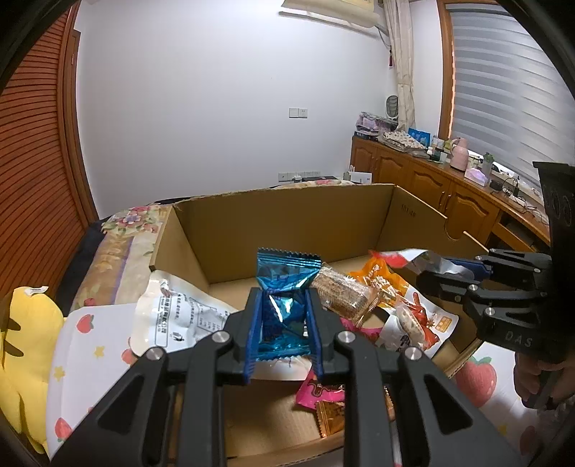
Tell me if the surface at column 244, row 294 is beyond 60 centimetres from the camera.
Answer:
No.
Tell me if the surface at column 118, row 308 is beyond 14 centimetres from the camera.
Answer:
Yes.
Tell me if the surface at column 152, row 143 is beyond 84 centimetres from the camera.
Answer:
Yes.
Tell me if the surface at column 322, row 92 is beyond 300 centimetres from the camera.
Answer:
No.
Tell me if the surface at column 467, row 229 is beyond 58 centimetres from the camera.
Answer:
Yes.
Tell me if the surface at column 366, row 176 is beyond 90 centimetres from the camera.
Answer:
Yes.
